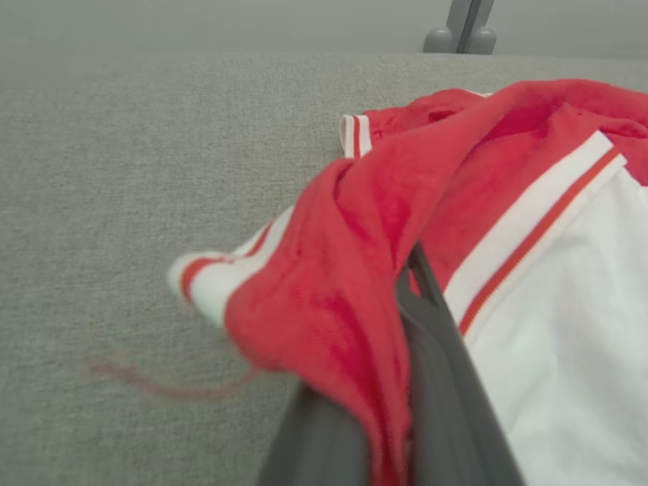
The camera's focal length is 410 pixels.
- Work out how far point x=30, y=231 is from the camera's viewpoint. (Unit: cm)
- 18 cm
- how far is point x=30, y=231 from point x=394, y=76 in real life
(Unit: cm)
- 20 cm
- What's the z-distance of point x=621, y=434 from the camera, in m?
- 0.11 m
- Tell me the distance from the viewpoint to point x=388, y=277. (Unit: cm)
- 8 cm
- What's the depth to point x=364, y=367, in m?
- 0.07 m
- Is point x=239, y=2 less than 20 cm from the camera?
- No
